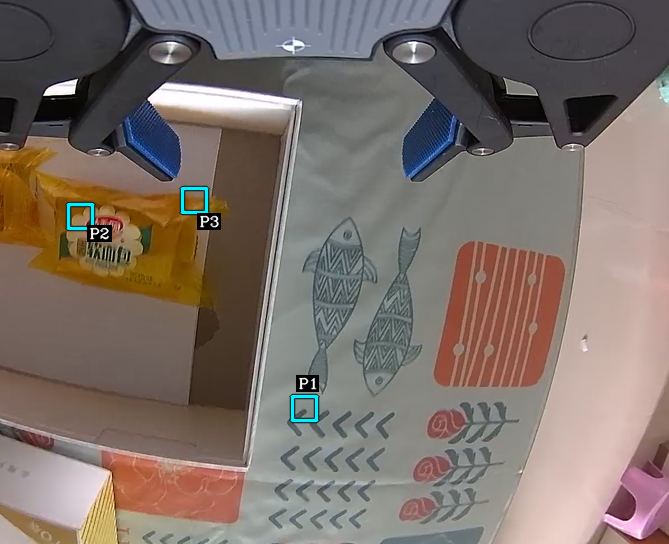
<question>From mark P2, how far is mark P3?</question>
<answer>about 58 millimeters</answer>
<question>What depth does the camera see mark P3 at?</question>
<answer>about 190 millimeters</answer>
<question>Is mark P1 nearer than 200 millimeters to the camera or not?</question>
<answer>nope</answer>
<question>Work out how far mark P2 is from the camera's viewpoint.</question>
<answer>about 170 millimeters</answer>
